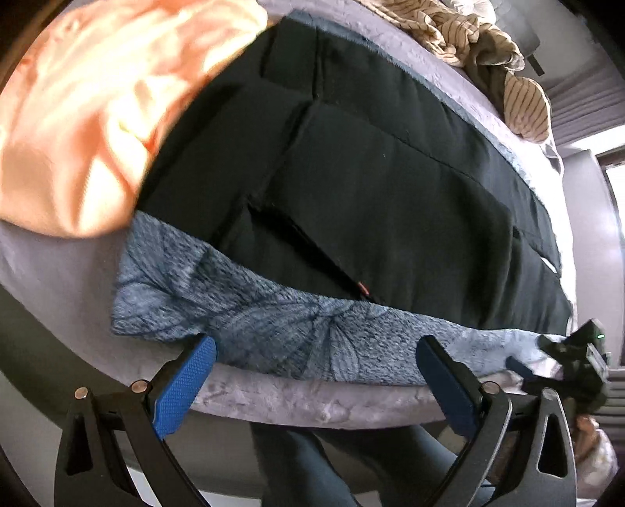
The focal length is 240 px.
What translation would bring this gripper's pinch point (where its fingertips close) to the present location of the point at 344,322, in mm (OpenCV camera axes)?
(17, -3, 1)

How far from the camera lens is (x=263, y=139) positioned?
0.125 m

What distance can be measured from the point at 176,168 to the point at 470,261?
0.231 meters

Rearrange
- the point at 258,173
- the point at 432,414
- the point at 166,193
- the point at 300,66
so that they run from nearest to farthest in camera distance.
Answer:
the point at 166,193 < the point at 258,173 < the point at 300,66 < the point at 432,414

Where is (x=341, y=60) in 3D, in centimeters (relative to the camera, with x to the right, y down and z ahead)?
(2.7, -20.3, 17.2)

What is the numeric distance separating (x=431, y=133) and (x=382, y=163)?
103 mm

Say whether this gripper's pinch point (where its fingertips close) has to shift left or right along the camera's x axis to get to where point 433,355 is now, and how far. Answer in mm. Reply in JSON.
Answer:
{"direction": "right", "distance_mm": 51}

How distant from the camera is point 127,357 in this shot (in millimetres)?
107

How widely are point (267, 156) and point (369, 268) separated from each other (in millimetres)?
92

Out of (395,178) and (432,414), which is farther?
(432,414)

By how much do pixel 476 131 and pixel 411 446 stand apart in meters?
0.522

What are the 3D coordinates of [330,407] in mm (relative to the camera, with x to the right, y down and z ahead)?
(12, 106, 157)

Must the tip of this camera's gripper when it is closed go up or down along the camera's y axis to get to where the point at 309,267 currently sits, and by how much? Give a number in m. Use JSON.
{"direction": "up", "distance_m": 0.034}

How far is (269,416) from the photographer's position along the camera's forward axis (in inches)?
5.84

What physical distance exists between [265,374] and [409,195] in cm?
16.3

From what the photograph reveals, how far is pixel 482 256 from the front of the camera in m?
0.185

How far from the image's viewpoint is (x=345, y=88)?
166 mm

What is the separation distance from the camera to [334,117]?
15.2 centimetres

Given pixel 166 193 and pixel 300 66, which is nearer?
pixel 166 193

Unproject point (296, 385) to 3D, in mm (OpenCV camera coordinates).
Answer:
(-12, 79, 145)

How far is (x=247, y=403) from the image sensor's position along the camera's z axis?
5.47 inches

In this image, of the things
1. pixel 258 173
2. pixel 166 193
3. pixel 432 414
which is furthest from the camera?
pixel 432 414

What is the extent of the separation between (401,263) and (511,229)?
15.2 centimetres

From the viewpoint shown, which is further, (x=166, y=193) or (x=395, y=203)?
(x=395, y=203)

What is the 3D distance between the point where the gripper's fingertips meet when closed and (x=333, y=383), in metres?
0.052

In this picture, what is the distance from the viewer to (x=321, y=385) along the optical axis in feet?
0.492

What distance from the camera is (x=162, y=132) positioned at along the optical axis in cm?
10.6
